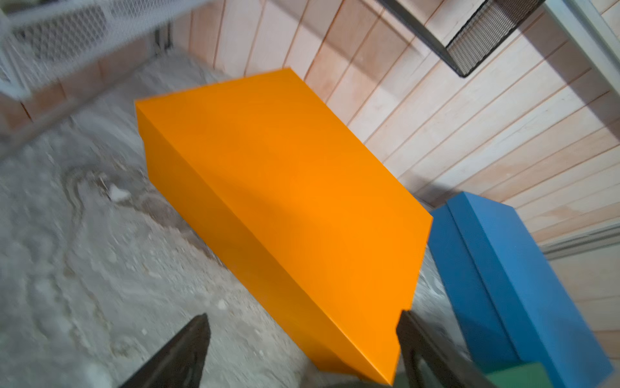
Relative to the gripper, how far over to the left or right is the blue box located at (521,322)? right 0.343 m
sideways move needed to align with the orange box located at (315,227)? right 0.010 m
Wrist camera view: which way, up or down, to aim the gripper at the blue box located at (521,322)? down
How far forward must the end effector still travel before its fingertips draw even with the blue box located at (521,322)? 0.161 m
